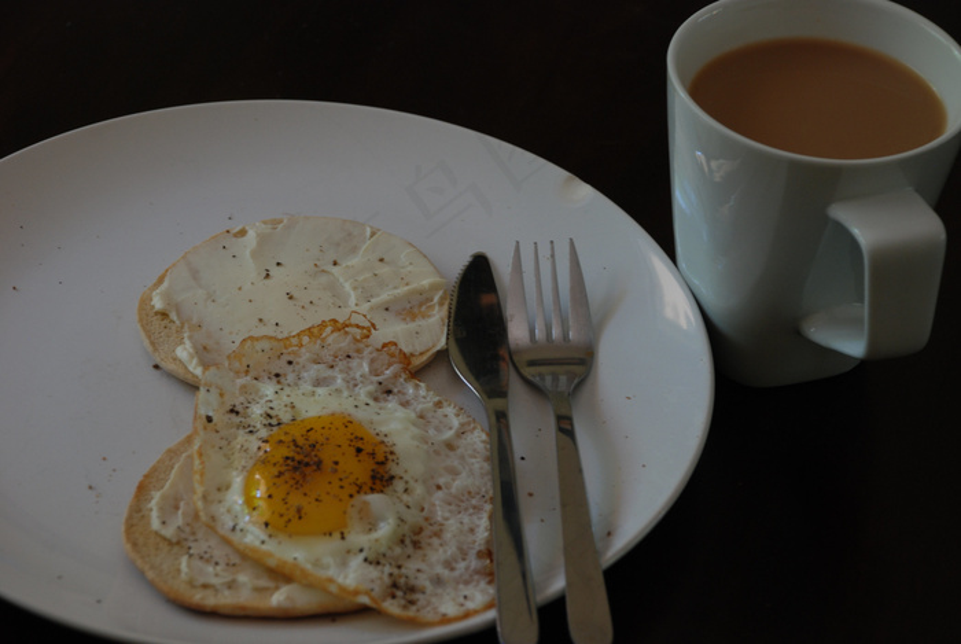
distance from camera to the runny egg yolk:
434mm
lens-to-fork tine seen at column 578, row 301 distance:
500mm
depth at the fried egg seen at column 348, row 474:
437mm
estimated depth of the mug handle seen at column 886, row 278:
419mm
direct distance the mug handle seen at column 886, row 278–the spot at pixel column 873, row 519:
80mm
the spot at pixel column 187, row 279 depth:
507mm
